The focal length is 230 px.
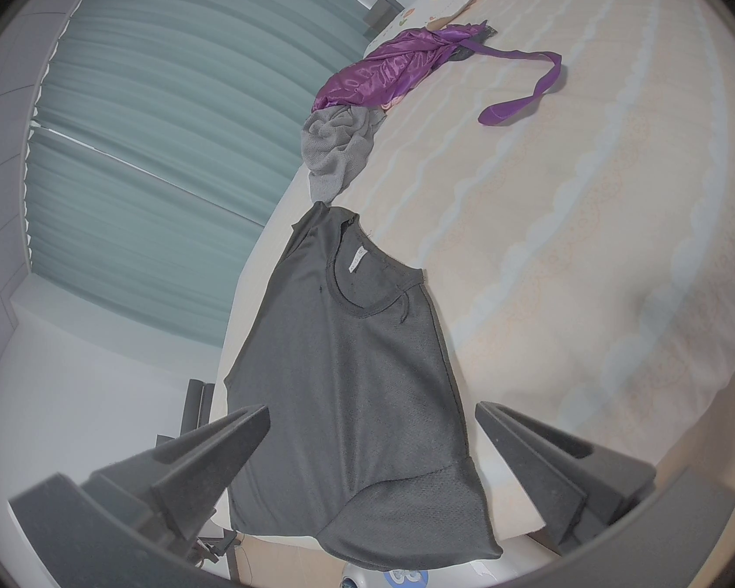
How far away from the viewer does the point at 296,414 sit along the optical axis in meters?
0.239

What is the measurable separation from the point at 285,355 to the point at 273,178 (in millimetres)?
1524

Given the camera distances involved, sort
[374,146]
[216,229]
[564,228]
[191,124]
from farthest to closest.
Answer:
[216,229] → [191,124] → [374,146] → [564,228]

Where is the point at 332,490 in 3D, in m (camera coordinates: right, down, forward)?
(-0.029, 0.166, 0.153)

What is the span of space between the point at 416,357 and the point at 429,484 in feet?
0.256

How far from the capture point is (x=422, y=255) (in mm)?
186

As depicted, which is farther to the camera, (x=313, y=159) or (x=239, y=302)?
(x=239, y=302)

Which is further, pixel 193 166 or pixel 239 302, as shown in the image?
pixel 193 166

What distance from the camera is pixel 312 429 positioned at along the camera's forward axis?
20.7 cm

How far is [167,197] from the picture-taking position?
48.75 inches

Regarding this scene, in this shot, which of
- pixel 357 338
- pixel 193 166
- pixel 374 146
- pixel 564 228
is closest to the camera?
pixel 564 228

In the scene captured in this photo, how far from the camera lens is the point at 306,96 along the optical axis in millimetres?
1131

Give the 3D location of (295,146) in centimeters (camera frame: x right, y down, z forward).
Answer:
(-48.6, -99.2, 132.0)

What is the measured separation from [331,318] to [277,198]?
62.47 inches

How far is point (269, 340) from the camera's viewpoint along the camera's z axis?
399 mm

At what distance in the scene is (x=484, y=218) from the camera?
0.147 m

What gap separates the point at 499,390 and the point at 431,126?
0.301m

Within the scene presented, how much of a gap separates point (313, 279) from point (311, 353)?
0.115 metres

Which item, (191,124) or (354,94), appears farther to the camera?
(191,124)

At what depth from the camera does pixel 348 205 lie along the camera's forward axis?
1.136 ft

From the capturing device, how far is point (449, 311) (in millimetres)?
148

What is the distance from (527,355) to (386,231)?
18.4cm

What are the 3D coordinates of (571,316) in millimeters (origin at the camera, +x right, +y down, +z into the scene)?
(100, 11, 88)
